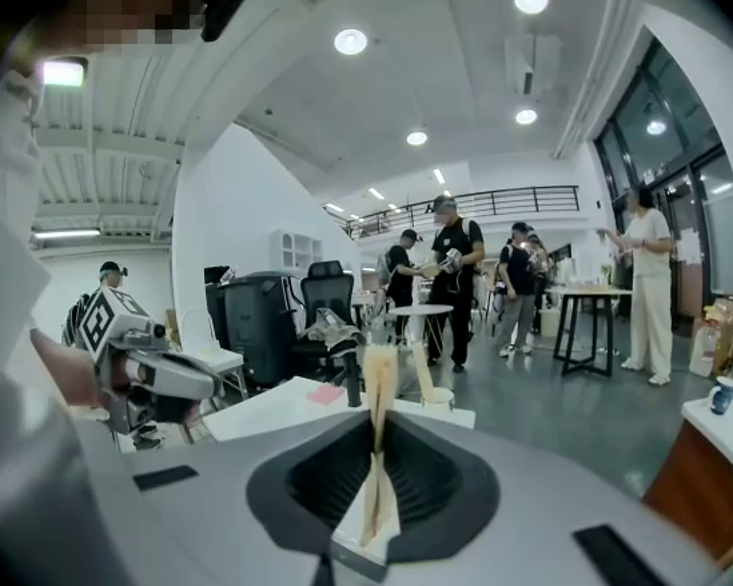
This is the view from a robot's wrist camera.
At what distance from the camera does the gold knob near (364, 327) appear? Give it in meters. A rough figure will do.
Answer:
Not in the image.
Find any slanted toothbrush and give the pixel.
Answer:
Not visible.
From where the camera stands, is the spot at (504, 200) or the spot at (274, 264) closer?
Answer:
The spot at (274, 264).
Can you tell how far the spot at (347, 246) is from the camera? Give it in meters. A rough figure will do.
Answer:
About 5.0 m.
Need to know how much deeper the spot at (366, 195) is than the cup near (437, 401). Give it in meters. A rough figure will do.
Answer:
About 7.7 m.
